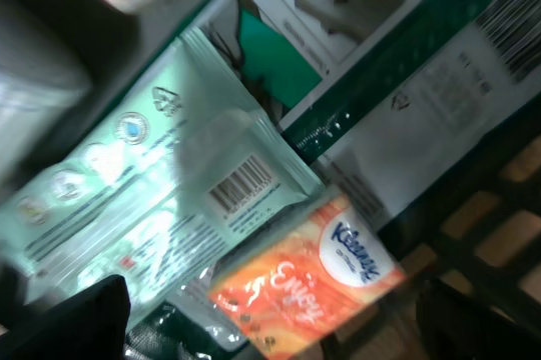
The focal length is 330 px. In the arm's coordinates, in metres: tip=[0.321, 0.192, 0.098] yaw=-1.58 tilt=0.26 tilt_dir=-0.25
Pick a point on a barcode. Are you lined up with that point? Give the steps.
Barcode: at (247, 180)
Going straight down, the gripper lands at: (262, 240)
Offset right in the picture ≈ -0.006 m
Offset up in the picture ≈ 0.025 m
Picture right, in the arm's axes = (cos(yaw), sin(yaw)) = (cos(-1.58), sin(-1.58)) = (-0.009, -1.000)
Picture up, in the arm's axes = (-sin(yaw), cos(yaw)) = (1.000, -0.009)
Move = offset right · picture right + offset up · picture up = -0.006 · (-0.009, -1.000) + 0.025 · (1.000, -0.009) = (0.025, 0.006) m
Goal = tip + move = (0.321, 0.192) + (0.025, 0.006) = (0.346, 0.198) m
Distance to move = √(0.025² + 0.006²) = 0.026 m
Lined up (within 0.02 m)? 0.026 ≥ 0.02, so no
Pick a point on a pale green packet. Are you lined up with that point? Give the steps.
Pale green packet: at (185, 158)
Going straight down, the gripper lands at: (262, 240)
Offset right in the picture ≈ -0.031 m
Offset up in the picture ≈ 0.035 m
Picture right, in the arm's axes = (cos(yaw), sin(yaw)) = (cos(-1.58), sin(-1.58)) = (-0.009, -1.000)
Picture up, in the arm's axes = (-sin(yaw), cos(yaw)) = (1.000, -0.009)
Move = offset right · picture right + offset up · picture up = -0.031 · (-0.009, -1.000) + 0.035 · (1.000, -0.009) = (0.035, 0.031) m
Goal = tip + move = (0.321, 0.192) + (0.035, 0.031) = (0.356, 0.223) m
Distance to move = √(0.035² + 0.031²) = 0.047 m
Lined up (within 0.02 m)? 0.047 ≥ 0.02, so no
